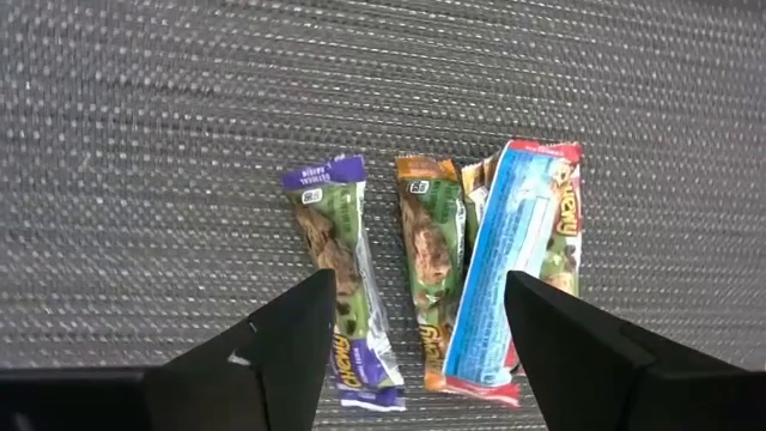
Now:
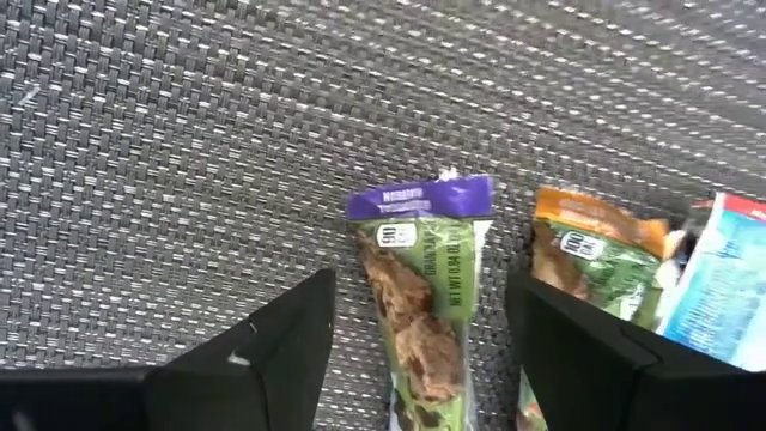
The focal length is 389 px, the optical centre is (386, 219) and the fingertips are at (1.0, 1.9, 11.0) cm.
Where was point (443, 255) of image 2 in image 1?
[338, 203]
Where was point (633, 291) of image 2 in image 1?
[455, 208]
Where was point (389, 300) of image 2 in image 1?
[311, 235]
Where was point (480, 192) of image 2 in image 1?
[358, 166]
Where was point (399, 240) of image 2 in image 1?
[313, 198]
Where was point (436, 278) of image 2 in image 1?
[335, 217]
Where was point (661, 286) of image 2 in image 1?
[473, 201]
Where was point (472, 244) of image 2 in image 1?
[354, 195]
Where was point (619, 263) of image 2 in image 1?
[438, 191]
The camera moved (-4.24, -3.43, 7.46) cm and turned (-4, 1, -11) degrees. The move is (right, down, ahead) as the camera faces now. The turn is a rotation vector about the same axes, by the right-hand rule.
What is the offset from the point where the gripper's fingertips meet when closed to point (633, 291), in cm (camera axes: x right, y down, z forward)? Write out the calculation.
Same point in image 1: (455, 208)
Lens distortion: small
With the camera's turn undone = (455, 208) rotated by (4, -1, 11) degrees = (452, 194)
Disparity in x = 452 - 633 = -181 px
Pixels from centre = 452 - 386 = 66 px
Depth = (focal length × move right - pixels from centre × move ahead) / disparity = (389 × (-4.24) - 66 × 7.46) / (-181) = (-1649.36 - 492.36) / (-181) = -2141.72 / (-181) = 11.8 cm
Right of the camera = (x - centre x) × depth / focal length = (633 - 386) × 11.8 / 389 = 7.5 cm
Down from the camera = (y - centre y) × depth / focal length = (291 - 219) × 11.8 / 389 = 2.2 cm
Offset = (right, down, depth) - fingertips = (7.5, 2.2, 11.8) - (1.0, 1.9, 11.0) = (6.5, 0.3, 0.8) cm
Between the fingers? no
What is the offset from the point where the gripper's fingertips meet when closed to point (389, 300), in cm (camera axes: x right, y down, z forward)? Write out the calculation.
Same point in image 1: (311, 235)
Lens distortion: small
With the camera's turn undone = (311, 235) rotated by (4, -1, 11) degrees = (305, 193)
Disparity in y = 193 - 300 = -107 px
Pixels from centre = 193 - 219 = -26 px
Depth = (focal length × move down - pixels from centre × move ahead) / disparity = (389 × (-3.43) - (-26) × 7.46) / (-107) = (-1334.27 - (-193.96)) / (-107) = -1140.31 / (-107) = 10.7 cm
Right of the camera = (x - centre x) × depth / focal length = (389 - 386) × 10.7 / 389 = 0.1 cm
Down from the camera = (y - centre y) × depth / focal length = (300 - 219) × 10.7 / 389 = 2.2 cm
Offset = (right, down, depth) - fingertips = (0.1, 2.2, 10.7) - (1.0, 1.9, 11.0) = (-0.9, 0.3, -0.3) cm
Between the fingers? yes
